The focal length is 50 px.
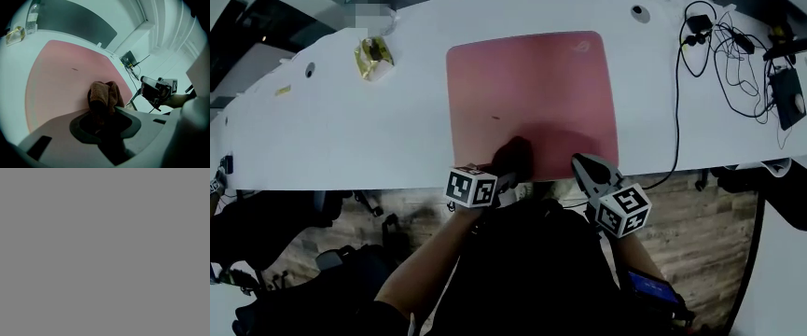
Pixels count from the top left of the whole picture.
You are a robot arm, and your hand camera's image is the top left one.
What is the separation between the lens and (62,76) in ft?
0.332

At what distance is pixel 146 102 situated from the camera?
4.598 feet

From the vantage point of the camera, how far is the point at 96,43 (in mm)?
420

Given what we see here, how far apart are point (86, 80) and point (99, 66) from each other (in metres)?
0.124

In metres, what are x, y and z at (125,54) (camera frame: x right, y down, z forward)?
(0.373, -0.526, 0.774)

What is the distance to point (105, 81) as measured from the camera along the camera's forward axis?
0.665ft

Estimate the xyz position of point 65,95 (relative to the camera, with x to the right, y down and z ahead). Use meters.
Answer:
(-0.082, 0.025, 0.086)

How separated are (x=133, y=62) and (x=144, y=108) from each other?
165.9 cm

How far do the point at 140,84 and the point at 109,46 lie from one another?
959mm

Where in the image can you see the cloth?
(103, 95)

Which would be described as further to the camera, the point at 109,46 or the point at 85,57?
the point at 109,46

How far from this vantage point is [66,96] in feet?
0.288

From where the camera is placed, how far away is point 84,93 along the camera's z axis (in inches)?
4.65

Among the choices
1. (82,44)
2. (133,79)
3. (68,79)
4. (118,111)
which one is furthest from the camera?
(133,79)

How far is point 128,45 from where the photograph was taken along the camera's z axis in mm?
724

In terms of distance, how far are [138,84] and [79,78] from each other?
0.897 metres

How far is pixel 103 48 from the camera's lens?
515 mm

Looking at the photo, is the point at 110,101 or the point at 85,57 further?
the point at 85,57
